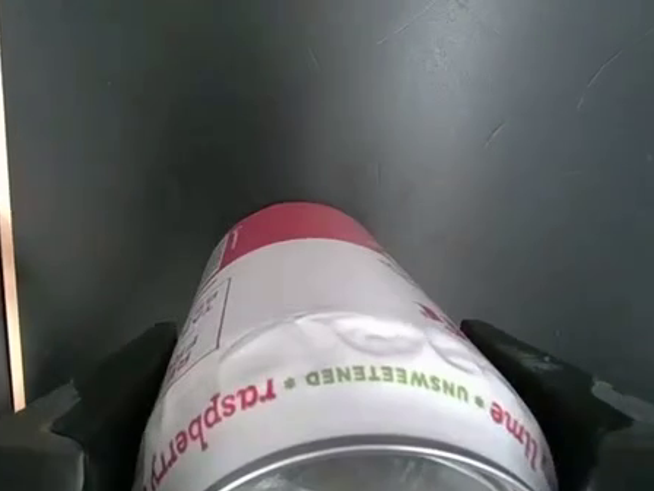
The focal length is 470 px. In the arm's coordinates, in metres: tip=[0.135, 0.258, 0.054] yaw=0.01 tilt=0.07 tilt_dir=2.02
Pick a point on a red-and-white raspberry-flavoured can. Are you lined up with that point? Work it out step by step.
Red-and-white raspberry-flavoured can: pixel (339, 417)
Spot straight below the gripper: (311, 345)
Gap right in the picture ≈ 0.000 m
Gap up in the picture ≈ 0.016 m (measured parallel to the ground, though from here the point appears below the landing spot)
Picture right, in the arm's axes = (cos(yaw), sin(yaw)) = (cos(0.01), sin(0.01)) = (1.000, 0.010)
Picture up, in the arm's axes = (-sin(yaw), cos(yaw)) = (-0.010, 1.000)
Move = gap right · picture right + gap up · picture up = 0.000 · (1.000, 0.010) + 0.016 · (-0.010, 1.000) = (0.000, 0.016) m
Target = tip + move = (0.135, 0.258) + (0.000, 0.016) = (0.135, 0.274) m
Length of the move = √(0.000² + 0.016²) = 0.016 m
Lined up (within 0.02 m)? 0.016 < 0.02, so yes
